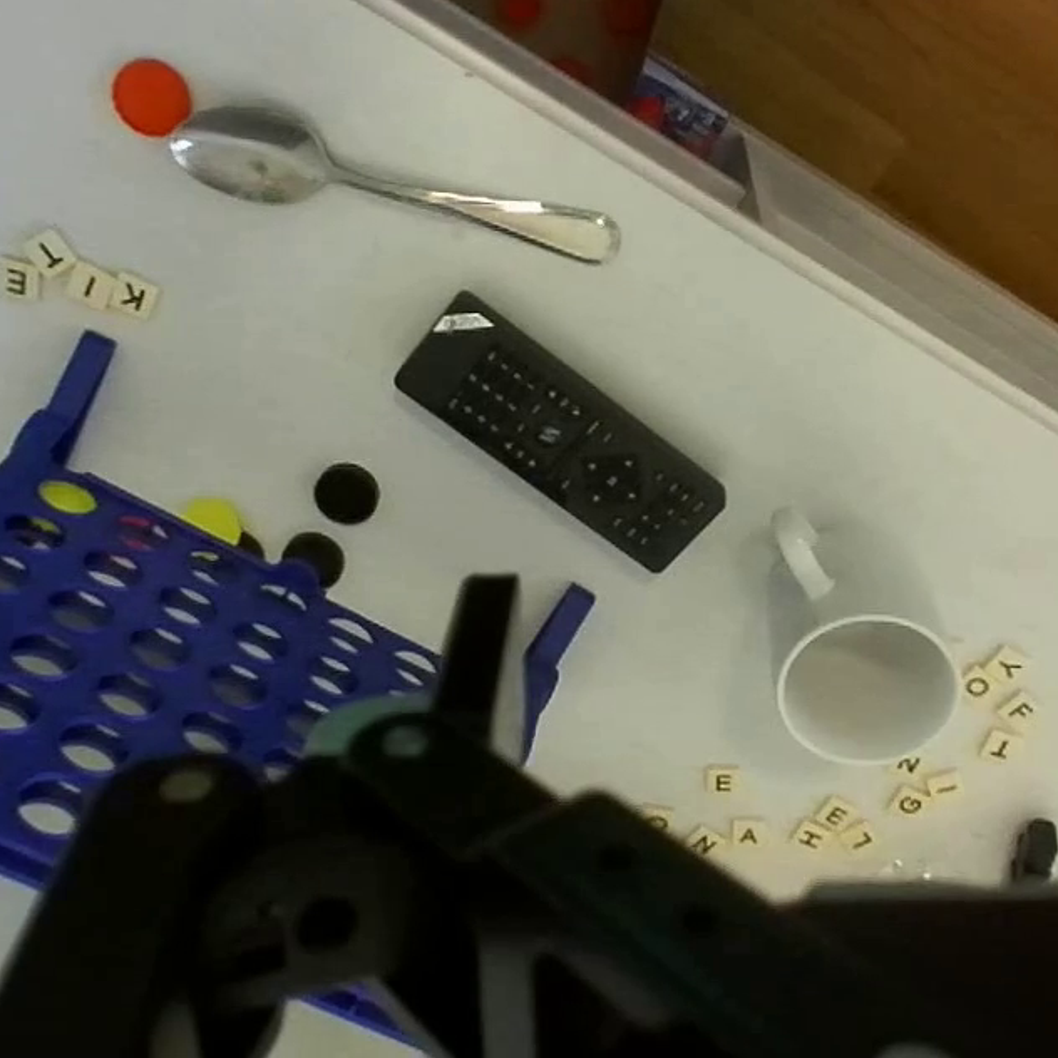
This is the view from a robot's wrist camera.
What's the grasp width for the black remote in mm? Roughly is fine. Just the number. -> 57
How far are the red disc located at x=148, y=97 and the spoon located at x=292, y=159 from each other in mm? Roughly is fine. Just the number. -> 71
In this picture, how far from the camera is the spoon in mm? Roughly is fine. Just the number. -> 525
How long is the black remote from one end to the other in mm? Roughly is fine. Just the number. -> 161
